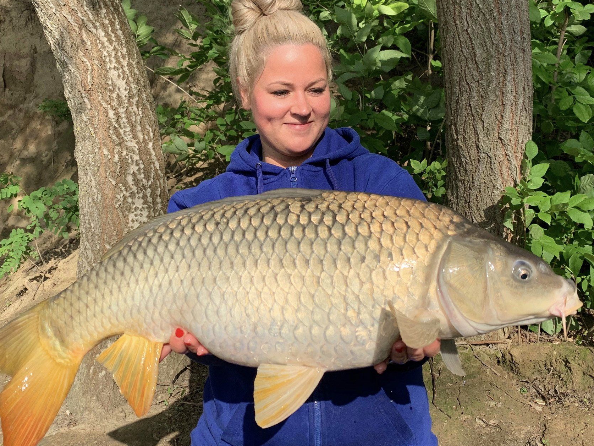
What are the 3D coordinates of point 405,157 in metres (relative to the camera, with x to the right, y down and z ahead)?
(0.65, -0.39, 3.08)

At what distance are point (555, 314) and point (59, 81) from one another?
17.8 ft

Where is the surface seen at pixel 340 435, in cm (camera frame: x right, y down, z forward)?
(10, 50, 121)

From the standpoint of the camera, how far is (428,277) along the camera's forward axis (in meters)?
1.04

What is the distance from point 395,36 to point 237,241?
2.00 m

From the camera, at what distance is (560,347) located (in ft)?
7.97

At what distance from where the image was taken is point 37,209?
3.60 metres

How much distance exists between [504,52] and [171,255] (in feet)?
5.60

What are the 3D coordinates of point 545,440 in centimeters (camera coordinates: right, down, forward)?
(104, 91, 215)

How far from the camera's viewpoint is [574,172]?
2.40 m

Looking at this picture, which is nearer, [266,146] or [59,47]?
[266,146]

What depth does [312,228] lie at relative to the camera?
1.10 meters

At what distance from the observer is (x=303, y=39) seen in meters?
1.39

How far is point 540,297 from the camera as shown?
1.06m

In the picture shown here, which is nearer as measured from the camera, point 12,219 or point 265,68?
point 265,68

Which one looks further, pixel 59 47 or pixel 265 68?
pixel 59 47

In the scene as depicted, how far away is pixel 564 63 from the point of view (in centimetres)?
237

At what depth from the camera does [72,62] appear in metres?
2.35

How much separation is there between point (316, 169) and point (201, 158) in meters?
2.34

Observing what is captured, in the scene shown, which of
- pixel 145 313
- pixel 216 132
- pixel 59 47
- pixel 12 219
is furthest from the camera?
pixel 12 219

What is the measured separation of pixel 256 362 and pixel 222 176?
0.61 meters

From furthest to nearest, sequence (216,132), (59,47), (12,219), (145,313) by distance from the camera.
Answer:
(12,219) → (216,132) → (59,47) → (145,313)

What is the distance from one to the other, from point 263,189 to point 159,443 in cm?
167
